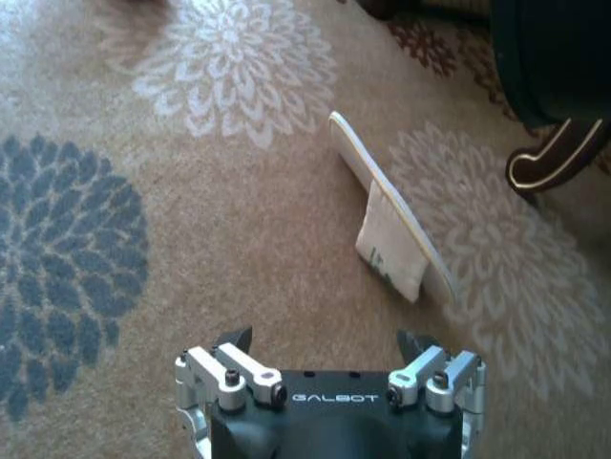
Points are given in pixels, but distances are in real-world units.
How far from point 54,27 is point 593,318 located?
0.94 m

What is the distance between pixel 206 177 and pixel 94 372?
0.21 m

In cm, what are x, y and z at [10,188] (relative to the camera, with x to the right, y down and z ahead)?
(-32.3, -3.5, 33.5)

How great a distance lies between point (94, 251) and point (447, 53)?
2.951 feet

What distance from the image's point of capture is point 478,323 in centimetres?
45.0

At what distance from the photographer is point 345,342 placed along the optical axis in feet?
1.23

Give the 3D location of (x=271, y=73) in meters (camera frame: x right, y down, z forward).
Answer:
(-0.069, -0.220, 0.569)

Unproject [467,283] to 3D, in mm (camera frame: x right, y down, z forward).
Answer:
(247, 59, 481)

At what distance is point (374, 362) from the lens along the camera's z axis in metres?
0.37

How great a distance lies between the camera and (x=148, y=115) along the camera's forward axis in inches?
17.26

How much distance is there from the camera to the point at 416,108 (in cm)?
67.1

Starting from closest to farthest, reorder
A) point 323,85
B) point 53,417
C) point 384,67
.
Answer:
point 53,417
point 323,85
point 384,67

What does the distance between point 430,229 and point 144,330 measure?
0.42 metres

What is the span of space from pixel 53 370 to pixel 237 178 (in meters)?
0.25

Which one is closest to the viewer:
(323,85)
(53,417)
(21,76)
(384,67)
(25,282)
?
(53,417)

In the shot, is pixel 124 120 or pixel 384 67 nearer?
pixel 124 120

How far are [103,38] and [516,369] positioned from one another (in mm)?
718

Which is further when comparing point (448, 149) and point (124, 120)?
point (448, 149)

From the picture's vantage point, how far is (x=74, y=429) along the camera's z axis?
0.857 ft

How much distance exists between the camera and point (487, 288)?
0.49 metres

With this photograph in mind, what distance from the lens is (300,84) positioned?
1.902ft

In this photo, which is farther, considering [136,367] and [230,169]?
[230,169]

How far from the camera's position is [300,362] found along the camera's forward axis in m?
0.34
